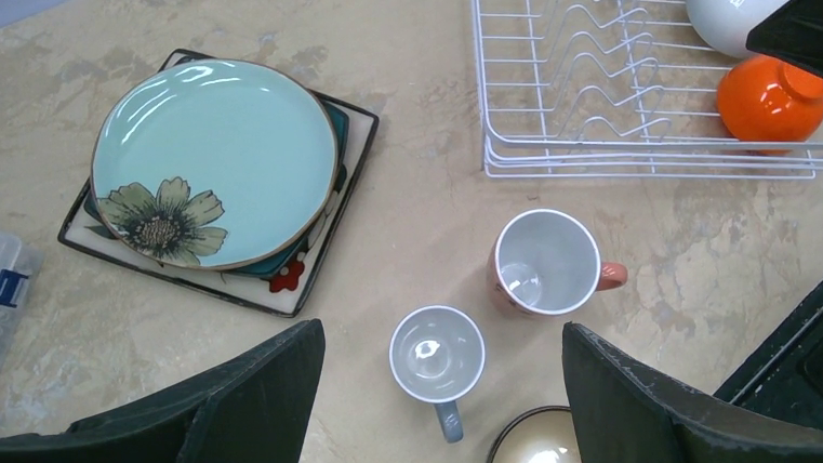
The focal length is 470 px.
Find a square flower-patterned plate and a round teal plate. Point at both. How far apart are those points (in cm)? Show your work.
Square flower-patterned plate: at (275, 294), depth ≈ 39.7 cm
Round teal plate: at (214, 159), depth ≈ 40.9 cm
Offset in the image plane ≈ 13.2 cm
Depth offset = 40.9 - 39.7 = 1.2 cm
Distance = √(offset in the image plane² + depth offset²) = √(13.2² + 1.2²) = 13.3 cm
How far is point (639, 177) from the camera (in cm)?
49.7
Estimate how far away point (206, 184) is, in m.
0.403
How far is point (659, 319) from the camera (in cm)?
45.6
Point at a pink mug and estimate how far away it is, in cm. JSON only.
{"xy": [548, 272], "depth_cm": 42.5}
